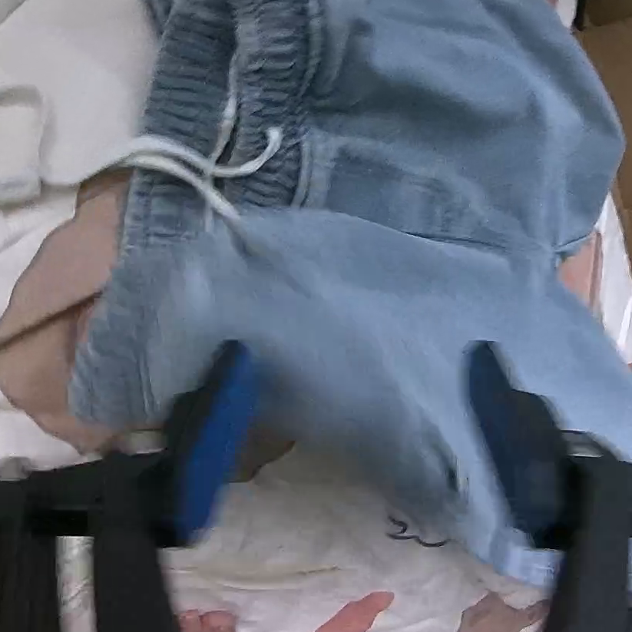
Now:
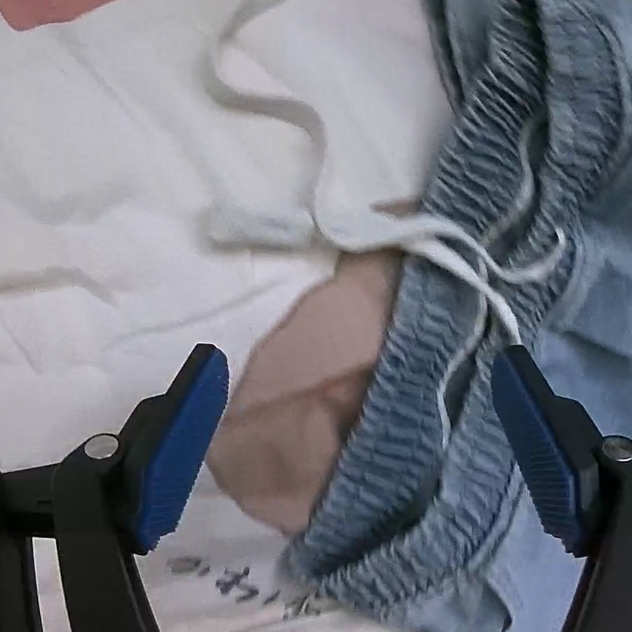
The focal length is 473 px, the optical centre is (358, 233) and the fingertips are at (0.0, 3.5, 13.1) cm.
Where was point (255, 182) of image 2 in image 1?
[1, 158]
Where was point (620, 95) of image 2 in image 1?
out of view
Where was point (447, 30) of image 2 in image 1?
out of view
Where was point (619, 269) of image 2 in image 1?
[359, 153]
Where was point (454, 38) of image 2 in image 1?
out of view
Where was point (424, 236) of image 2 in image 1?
[130, 156]
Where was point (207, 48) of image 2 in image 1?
out of view
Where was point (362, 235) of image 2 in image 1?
[78, 173]
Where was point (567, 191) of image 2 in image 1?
[273, 93]
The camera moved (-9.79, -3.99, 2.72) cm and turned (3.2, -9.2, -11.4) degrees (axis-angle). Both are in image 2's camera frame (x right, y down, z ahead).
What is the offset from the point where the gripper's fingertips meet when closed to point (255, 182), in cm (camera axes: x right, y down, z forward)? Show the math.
In image 1: (1, 158)
Lens distortion: too large to triangulate
Depth: about 19.5 cm
Right of the camera = (x - centre x) * depth / focal length = (255 - 358) * 19.5 / 473 = -4.2 cm
Down from the camera = (y - centre y) * depth / focal length = (182 - 233) * 19.5 / 473 = -2.1 cm
From the fingertips = (right, down, depth) - fingertips = (-4.2, -2.1, 19.5) - (0.0, 3.5, 13.1) = (-4.2, -5.6, 6.4) cm
Would the fingertips close on that exact spot? no
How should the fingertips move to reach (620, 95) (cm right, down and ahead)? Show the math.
In image 1: out of view, so can't triangulate
Depth: about 19.8 cm
Right of the camera: about 12.8 cm
Down from the camera: about -6.7 cm
From the fingertips = (right, down, depth) - fingertips = (12.8, -6.7, 19.8) - (0.0, 3.5, 13.1) = (12.8, -10.2, 6.7) cm
Would the fingertips close on that exact spot? no
